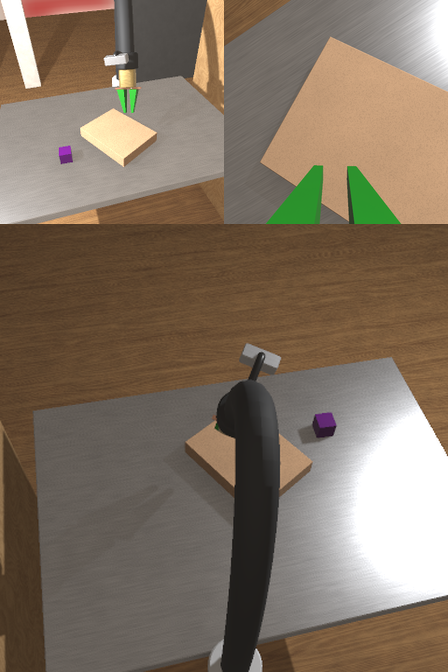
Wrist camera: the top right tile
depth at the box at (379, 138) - 24.3 centimeters
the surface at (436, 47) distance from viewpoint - 28.2 centimeters
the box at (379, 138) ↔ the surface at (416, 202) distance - 7.0 centimeters
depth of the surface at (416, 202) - 23.1 centimeters
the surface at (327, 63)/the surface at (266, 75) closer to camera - the surface at (327, 63)
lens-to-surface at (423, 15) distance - 28.9 centimeters
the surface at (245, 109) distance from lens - 31.1 centimeters
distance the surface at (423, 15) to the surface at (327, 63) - 13.5 centimeters
